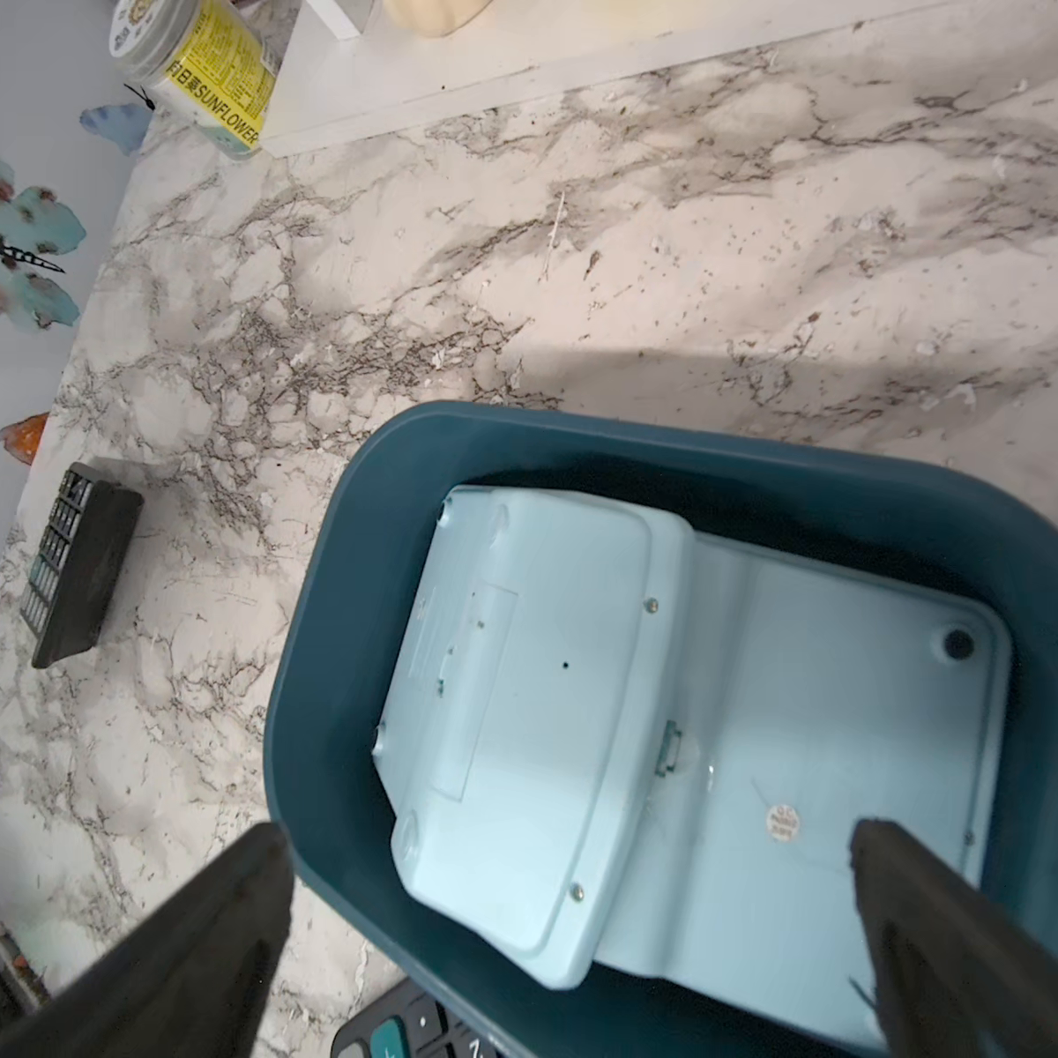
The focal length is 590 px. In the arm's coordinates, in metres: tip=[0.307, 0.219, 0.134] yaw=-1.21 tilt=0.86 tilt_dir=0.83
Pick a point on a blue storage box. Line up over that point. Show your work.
Blue storage box: pixel (914, 523)
Spot straight below the gripper: (694, 801)
Gap right in the picture ≈ 0.062 m
Gap up in the picture ≈ 0.068 m
Picture right, in the arm's axes = (cos(yaw), sin(yaw)) = (cos(-1.21), sin(-1.21)) = (0.353, -0.936)
Picture up, in the arm's axes = (-sin(yaw), cos(yaw)) = (0.936, 0.353)
Move = gap right × picture right + gap up × picture up = 0.062 × (0.353, -0.936) + 0.068 × (0.936, 0.353) = (0.086, -0.034) m
New position = tip + move = (0.307, 0.219) + (0.086, -0.034) = (0.393, 0.185) m
Distance to move = √(0.086² + (-0.034)²) = 0.092 m
Lined up before moving (within 0.02 m)? 0.092 ≥ 0.02, so no
